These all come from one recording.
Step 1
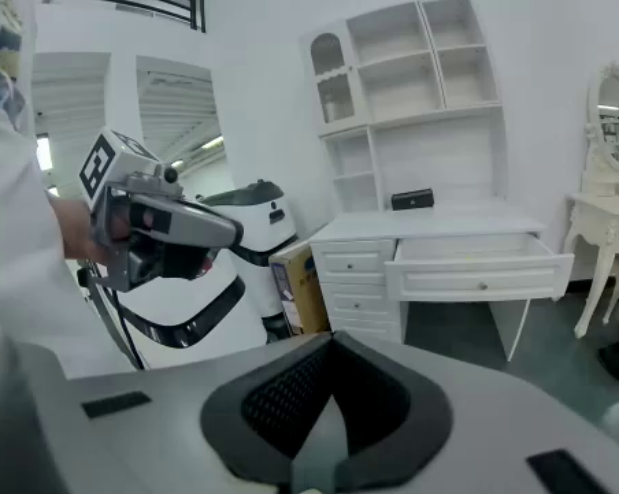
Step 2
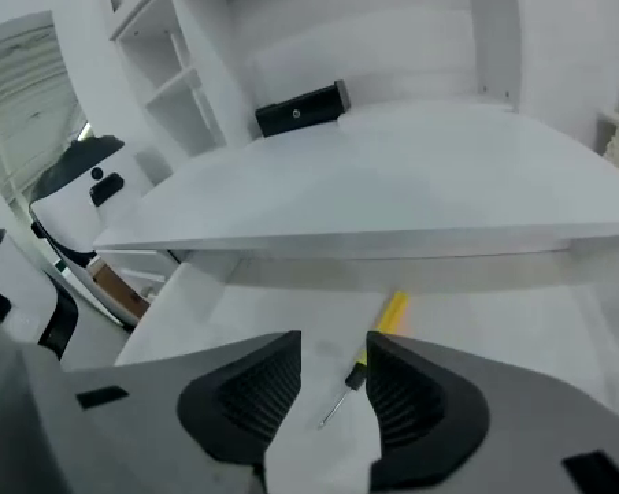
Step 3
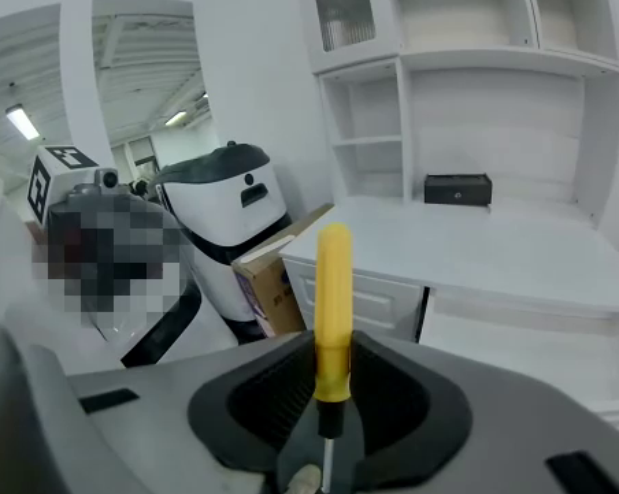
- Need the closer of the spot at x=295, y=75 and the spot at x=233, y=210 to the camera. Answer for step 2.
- the spot at x=233, y=210
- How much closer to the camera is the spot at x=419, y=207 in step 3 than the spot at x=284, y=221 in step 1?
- 763 mm
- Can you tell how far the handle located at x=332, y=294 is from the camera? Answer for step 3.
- roughly 106 mm
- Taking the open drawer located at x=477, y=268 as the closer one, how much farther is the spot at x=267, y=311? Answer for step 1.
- roughly 851 mm
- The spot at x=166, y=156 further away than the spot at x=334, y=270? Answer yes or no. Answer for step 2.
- yes
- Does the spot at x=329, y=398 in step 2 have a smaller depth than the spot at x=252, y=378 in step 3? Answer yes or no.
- no
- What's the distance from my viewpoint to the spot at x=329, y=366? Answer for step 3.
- roughly 101 mm
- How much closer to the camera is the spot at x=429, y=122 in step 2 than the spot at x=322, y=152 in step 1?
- 856 mm
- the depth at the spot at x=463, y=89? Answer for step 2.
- roughly 397 mm
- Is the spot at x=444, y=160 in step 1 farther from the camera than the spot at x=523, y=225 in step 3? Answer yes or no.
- yes
